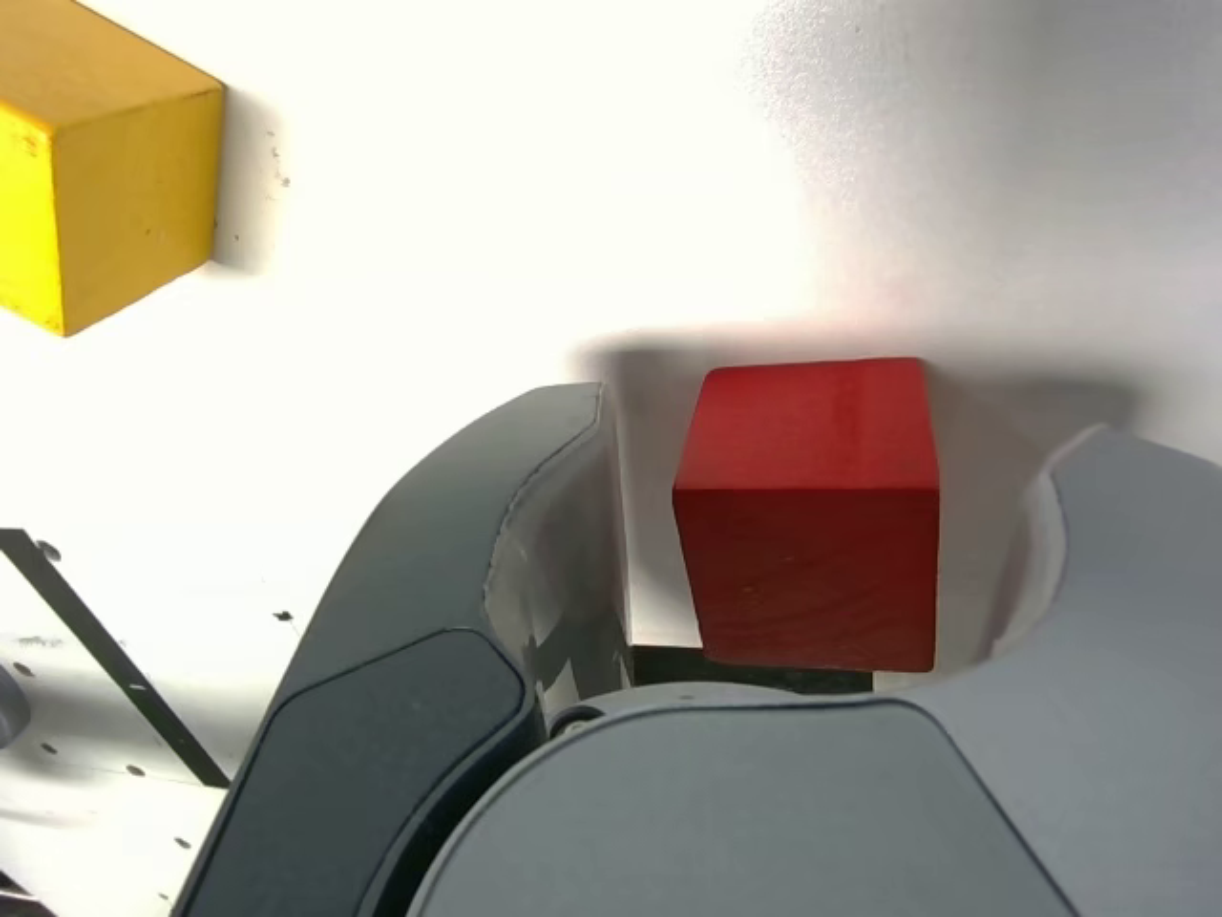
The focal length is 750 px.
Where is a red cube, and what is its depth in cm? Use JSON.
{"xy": [818, 512], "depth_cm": 11.4}
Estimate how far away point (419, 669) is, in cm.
7.2
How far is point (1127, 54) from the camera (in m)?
0.104
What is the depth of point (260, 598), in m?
0.237
